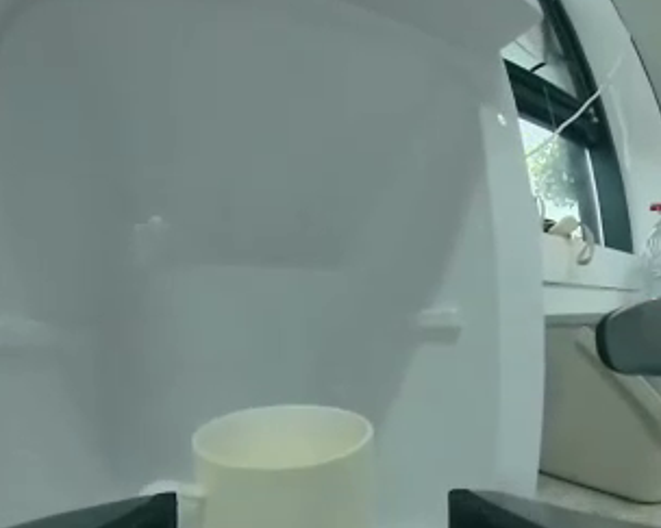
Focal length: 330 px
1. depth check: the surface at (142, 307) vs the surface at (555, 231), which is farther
the surface at (555, 231)
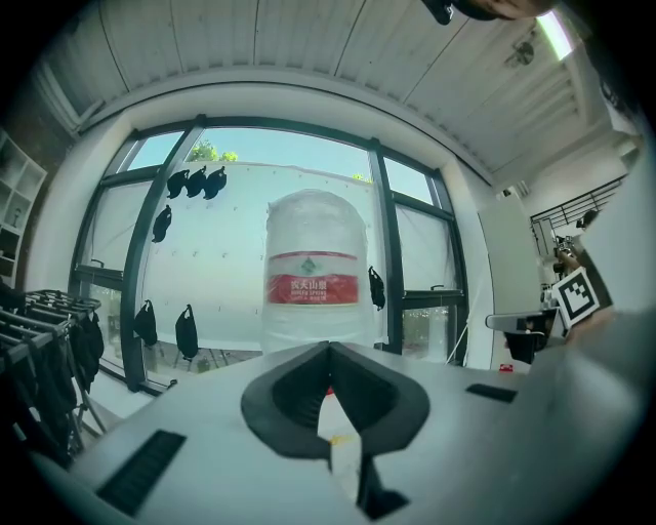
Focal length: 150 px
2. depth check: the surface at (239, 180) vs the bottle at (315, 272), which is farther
the surface at (239, 180)
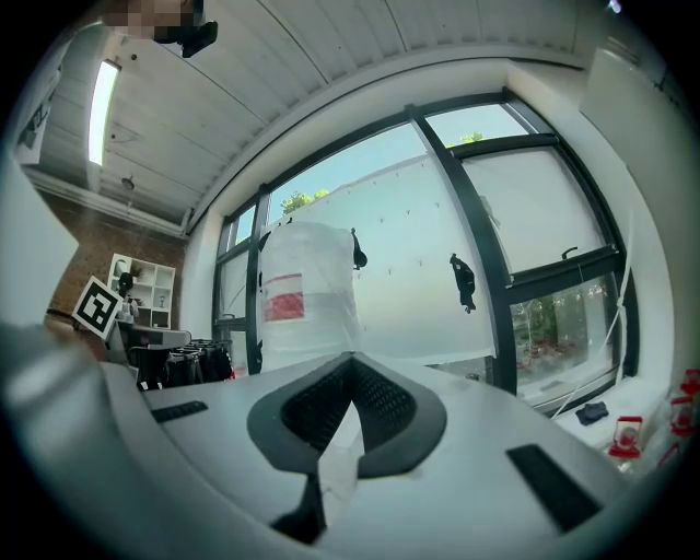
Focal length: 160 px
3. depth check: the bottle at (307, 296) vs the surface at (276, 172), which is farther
the surface at (276, 172)
